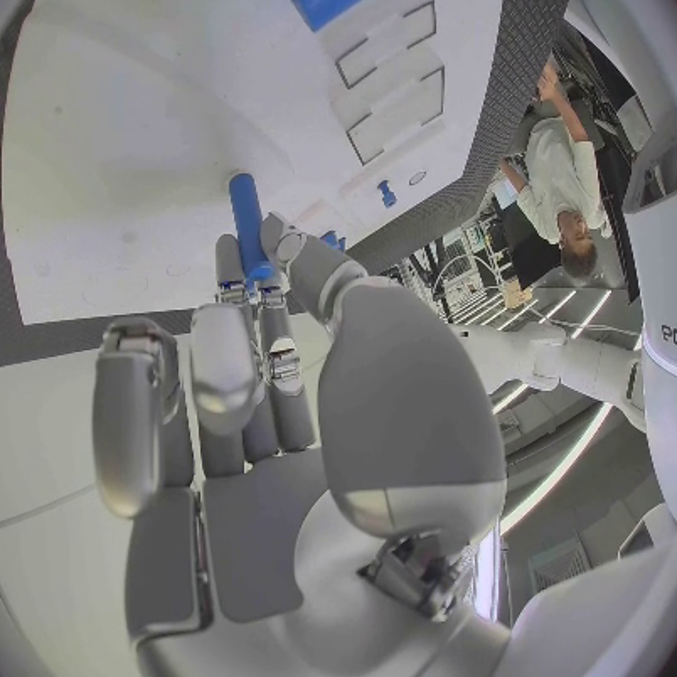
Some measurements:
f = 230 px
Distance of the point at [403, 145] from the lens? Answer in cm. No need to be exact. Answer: approx. 16 centimetres
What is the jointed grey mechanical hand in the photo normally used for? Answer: It is used for gripping and handling objects.
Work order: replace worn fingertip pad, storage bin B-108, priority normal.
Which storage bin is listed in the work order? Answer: The storage bin listed is B-108.
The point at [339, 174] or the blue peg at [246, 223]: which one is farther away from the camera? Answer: the point at [339, 174]
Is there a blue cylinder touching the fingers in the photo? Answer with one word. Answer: Yes
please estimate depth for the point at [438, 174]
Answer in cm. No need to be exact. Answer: approx. 24 centimetres
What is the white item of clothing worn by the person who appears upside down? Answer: A shirt
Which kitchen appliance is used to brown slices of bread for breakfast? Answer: A toaster
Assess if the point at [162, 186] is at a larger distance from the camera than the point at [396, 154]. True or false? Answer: false
